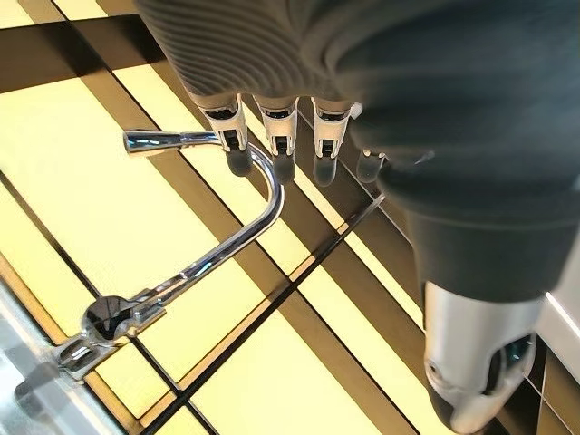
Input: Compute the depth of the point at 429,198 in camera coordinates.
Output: 6 cm.
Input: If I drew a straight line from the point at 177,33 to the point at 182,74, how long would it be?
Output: 2 cm.
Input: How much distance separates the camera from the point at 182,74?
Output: 9 cm.
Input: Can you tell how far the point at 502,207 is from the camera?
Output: 6 cm.
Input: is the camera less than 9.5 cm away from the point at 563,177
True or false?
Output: True.
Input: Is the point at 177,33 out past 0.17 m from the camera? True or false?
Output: False.
